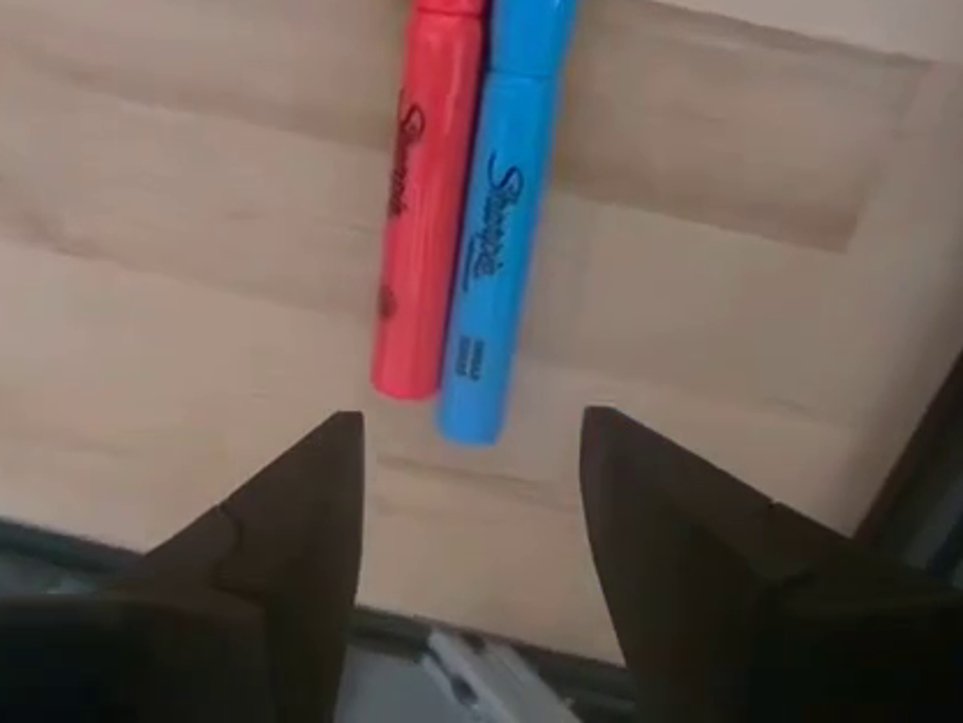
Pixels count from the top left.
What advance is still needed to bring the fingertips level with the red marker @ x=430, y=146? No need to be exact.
7 centimetres
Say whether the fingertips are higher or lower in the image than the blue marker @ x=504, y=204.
Lower
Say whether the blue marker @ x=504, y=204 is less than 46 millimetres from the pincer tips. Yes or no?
No
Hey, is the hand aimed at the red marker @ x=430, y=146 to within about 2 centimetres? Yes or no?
No
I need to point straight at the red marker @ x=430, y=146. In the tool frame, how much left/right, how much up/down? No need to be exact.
1 centimetre to the left, 3 centimetres up
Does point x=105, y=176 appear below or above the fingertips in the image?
Above
